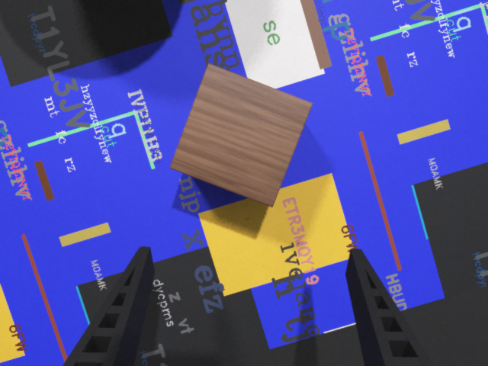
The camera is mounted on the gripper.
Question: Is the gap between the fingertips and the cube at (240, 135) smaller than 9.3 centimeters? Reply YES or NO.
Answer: YES

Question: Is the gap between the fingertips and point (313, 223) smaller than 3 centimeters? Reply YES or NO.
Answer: NO

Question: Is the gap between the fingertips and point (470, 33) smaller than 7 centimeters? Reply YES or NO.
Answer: NO

